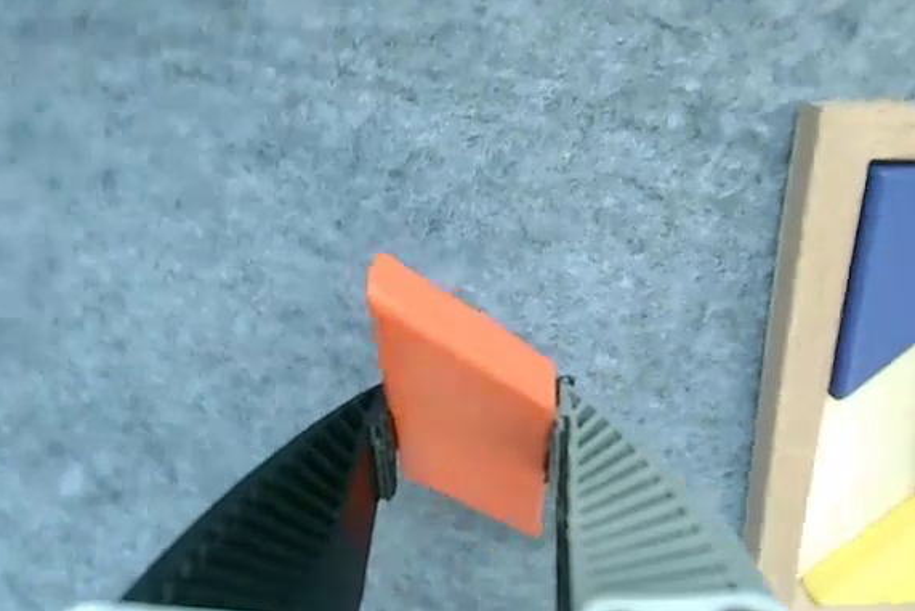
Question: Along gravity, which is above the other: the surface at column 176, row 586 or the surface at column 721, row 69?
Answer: the surface at column 176, row 586

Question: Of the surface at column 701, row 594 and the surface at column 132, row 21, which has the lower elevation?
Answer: the surface at column 132, row 21

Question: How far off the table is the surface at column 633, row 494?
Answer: roughly 2.3 inches

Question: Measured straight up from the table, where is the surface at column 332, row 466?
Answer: roughly 2.0 inches

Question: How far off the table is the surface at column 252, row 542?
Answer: roughly 2.6 inches

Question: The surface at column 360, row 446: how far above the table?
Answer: roughly 1.8 inches

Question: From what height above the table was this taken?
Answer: roughly 5.5 inches

